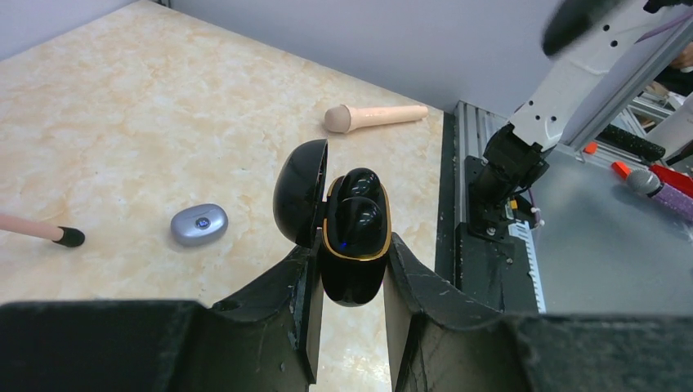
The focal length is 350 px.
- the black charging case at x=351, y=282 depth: 11 centimeters
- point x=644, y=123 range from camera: 103 centimeters
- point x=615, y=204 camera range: 72 centimeters
